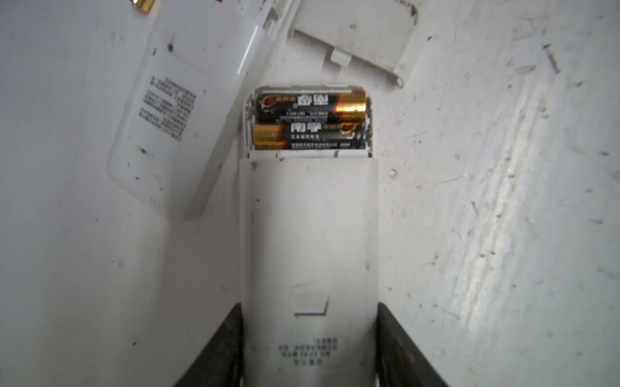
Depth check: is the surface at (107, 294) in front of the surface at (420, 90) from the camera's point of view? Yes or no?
No
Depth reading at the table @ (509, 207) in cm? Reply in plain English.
About 8.3cm from the camera.
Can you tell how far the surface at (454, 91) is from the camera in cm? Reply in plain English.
Close to 8.6cm.
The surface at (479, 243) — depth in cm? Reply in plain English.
Roughly 8.6cm from the viewpoint.
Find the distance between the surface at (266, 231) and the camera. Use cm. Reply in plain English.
It's 8.2cm away.
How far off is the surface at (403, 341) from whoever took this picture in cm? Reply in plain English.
7.1cm, roughly.
